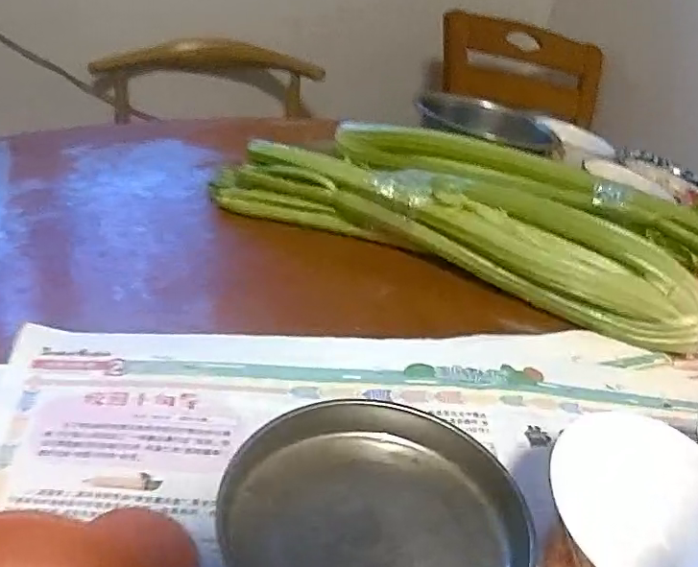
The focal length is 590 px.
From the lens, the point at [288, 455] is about 26.8 cm away.
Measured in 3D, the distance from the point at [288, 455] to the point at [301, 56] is 122.8 cm.
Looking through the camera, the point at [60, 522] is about 18.4 cm away.
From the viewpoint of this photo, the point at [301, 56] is 132.4 cm away.
